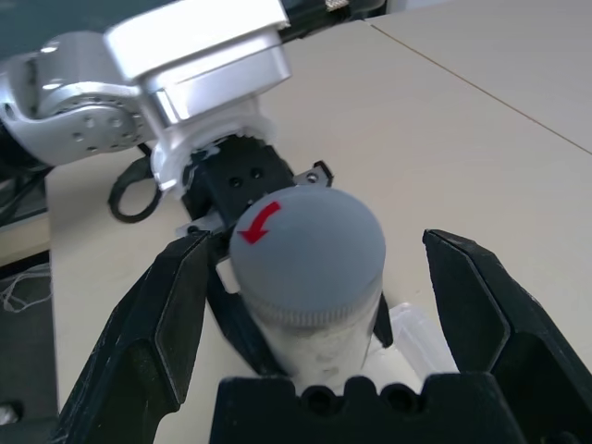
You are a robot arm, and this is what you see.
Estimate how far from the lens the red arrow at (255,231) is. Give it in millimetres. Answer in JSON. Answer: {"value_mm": 125}
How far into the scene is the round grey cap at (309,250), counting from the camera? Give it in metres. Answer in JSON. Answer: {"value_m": 0.117}
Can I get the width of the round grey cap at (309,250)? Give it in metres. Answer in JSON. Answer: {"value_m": 0.050}
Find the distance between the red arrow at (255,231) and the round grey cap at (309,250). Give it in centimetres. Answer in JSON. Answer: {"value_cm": 2.1}
